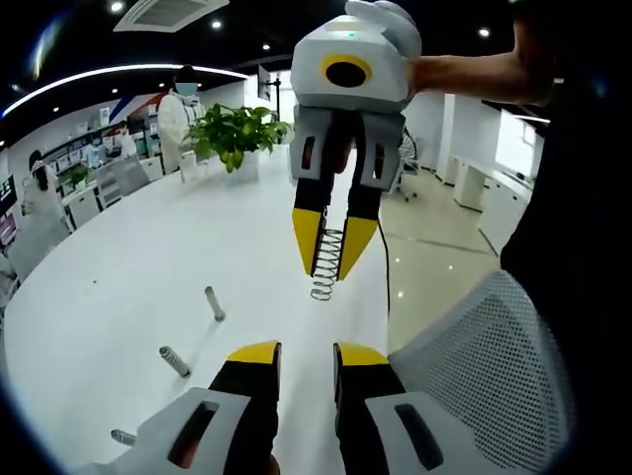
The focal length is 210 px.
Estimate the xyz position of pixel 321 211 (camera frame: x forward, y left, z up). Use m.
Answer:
(0.145, -0.004, 0.018)

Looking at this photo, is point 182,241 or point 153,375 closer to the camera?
point 153,375

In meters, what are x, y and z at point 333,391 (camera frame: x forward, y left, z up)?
(0.184, -0.020, -0.166)

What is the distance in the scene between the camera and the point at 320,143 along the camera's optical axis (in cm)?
14.3

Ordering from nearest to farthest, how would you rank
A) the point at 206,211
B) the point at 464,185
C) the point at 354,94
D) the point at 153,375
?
the point at 354,94 < the point at 153,375 < the point at 206,211 < the point at 464,185

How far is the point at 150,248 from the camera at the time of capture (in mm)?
388

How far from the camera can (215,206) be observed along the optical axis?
23.29 inches

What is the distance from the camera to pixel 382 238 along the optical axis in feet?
1.485

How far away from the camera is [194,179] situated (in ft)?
2.778

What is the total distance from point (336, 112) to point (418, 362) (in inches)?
9.91

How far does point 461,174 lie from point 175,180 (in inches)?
144.88

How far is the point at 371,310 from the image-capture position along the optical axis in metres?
0.285

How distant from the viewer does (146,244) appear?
1.319ft

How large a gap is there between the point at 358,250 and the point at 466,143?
500.8 cm

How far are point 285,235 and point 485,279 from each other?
15.09 inches

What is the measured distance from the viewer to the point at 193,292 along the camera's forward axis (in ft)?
0.967

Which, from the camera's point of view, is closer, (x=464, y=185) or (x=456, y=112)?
(x=464, y=185)
